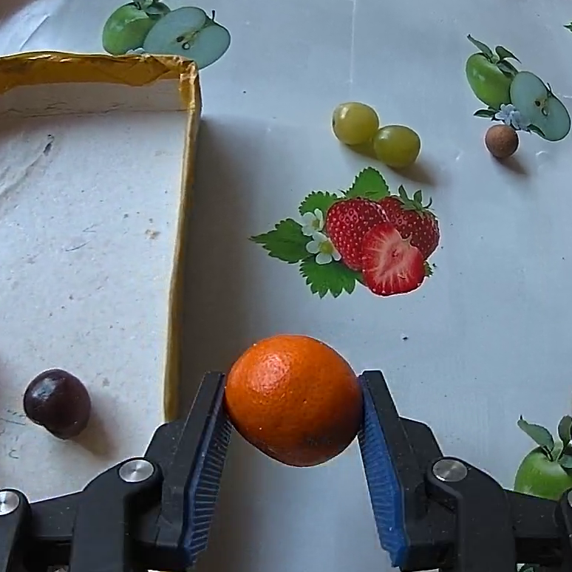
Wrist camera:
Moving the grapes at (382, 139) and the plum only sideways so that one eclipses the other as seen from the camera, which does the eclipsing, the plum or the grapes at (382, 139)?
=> The plum
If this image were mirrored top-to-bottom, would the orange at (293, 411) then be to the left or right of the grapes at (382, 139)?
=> Left
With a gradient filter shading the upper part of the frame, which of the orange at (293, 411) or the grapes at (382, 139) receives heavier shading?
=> The grapes
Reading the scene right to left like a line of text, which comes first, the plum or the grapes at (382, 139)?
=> The grapes
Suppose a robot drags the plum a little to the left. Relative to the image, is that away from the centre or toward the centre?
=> Away from the centre
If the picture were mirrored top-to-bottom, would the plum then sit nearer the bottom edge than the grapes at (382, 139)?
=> No
